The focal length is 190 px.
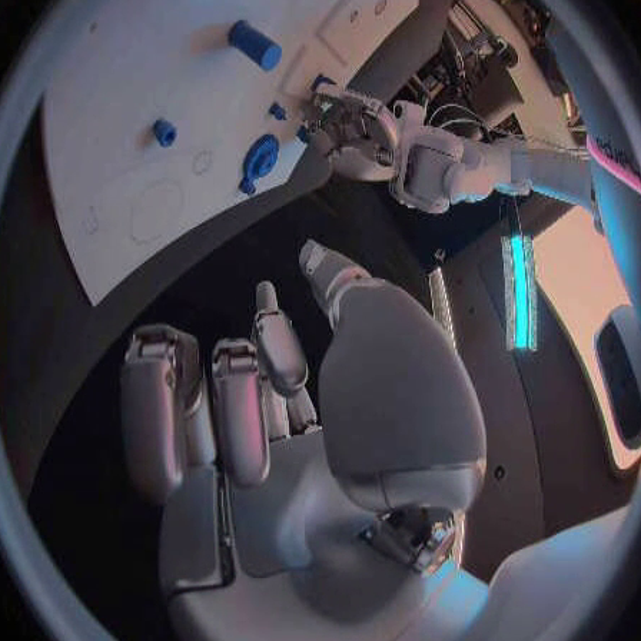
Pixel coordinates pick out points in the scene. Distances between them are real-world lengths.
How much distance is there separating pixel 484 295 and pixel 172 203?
2321mm

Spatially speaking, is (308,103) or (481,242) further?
(481,242)

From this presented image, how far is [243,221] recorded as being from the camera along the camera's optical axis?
0.37 meters

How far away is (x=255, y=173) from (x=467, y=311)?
2.19m

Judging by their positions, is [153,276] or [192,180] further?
[153,276]

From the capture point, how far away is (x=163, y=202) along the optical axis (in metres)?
0.14

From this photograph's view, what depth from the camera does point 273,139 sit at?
0.704 ft

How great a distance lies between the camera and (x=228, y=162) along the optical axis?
0.613 feet

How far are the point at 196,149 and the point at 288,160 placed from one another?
0.23m

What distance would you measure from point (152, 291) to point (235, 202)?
0.17 meters

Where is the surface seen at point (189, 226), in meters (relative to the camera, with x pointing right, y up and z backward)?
(-0.171, 0.098, -0.206)

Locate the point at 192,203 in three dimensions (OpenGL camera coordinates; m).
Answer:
(-0.151, 0.110, -0.182)

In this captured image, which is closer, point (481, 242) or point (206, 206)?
point (206, 206)

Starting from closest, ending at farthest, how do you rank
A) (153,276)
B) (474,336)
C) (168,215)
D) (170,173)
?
(170,173), (168,215), (153,276), (474,336)

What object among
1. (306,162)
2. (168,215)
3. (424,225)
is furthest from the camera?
(424,225)

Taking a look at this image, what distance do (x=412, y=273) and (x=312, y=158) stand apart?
6.413 ft

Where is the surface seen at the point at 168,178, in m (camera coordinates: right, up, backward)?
(-0.139, 0.104, -0.125)

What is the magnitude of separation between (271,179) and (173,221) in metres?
0.20

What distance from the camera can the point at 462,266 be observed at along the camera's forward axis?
6.465 ft

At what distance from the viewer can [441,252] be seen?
217.3cm

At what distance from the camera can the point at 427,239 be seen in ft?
7.14

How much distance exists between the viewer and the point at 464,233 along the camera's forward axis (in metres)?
1.98

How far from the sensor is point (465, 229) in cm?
195.4
